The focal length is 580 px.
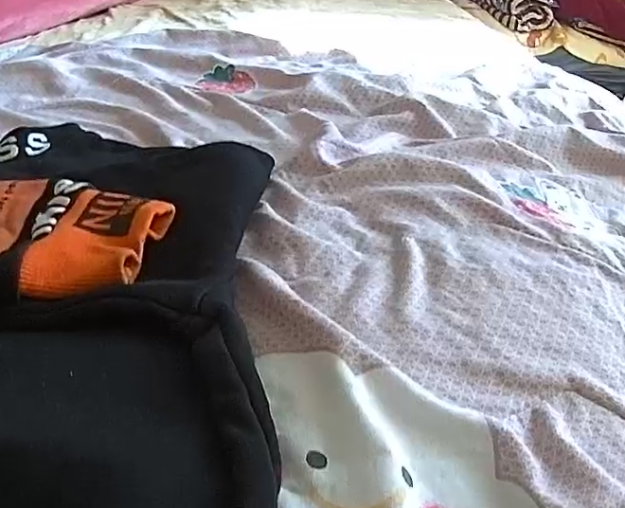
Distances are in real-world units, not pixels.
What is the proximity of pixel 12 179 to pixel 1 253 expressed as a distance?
0.082m

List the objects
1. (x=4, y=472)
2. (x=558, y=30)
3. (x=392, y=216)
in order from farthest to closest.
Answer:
1. (x=558, y=30)
2. (x=392, y=216)
3. (x=4, y=472)

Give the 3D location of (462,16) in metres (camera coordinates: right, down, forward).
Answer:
(0.333, -0.501, 1.127)

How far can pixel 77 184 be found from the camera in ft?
0.984

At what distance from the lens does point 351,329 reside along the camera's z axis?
25.4cm

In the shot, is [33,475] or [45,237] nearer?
[33,475]

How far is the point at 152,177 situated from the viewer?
1.064ft

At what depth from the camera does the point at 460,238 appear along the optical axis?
33.0 cm

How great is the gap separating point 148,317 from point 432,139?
29.5 cm

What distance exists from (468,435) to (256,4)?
1.051 m

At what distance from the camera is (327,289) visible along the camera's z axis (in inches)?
10.94

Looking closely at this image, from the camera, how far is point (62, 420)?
0.178 metres

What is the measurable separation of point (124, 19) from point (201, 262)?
0.894 m

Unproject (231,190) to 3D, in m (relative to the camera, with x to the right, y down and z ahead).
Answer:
(-0.043, -0.035, 0.317)

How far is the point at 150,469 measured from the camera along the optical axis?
168 mm

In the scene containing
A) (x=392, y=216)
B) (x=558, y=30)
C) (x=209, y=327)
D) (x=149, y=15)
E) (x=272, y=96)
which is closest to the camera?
(x=209, y=327)

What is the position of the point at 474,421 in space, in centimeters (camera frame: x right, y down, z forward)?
(6.5, 6.0, 21.3)

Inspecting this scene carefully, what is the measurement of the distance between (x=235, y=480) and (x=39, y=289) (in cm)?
12.9

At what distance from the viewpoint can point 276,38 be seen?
2.018 feet

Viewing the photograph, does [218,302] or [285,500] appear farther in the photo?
[218,302]

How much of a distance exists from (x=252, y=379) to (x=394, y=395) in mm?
55

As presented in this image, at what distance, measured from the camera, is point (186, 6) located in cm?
109.3

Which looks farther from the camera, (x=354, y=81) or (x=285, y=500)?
(x=354, y=81)
